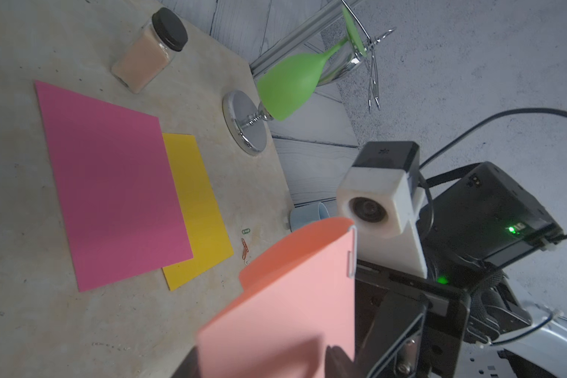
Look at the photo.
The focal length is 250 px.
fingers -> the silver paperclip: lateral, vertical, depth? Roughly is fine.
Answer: right by 0.04m, up by 0.03m and forward by 0.02m
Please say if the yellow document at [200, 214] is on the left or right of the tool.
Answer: left
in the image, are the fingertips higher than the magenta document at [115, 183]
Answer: no
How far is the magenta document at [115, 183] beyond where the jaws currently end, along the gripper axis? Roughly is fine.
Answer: 0.21m
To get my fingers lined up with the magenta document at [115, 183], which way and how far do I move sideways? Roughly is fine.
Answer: left by 0.17m
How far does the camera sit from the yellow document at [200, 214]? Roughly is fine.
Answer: 0.40m
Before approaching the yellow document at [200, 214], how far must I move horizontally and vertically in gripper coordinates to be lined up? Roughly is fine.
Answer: left by 0.09m and down by 0.10m
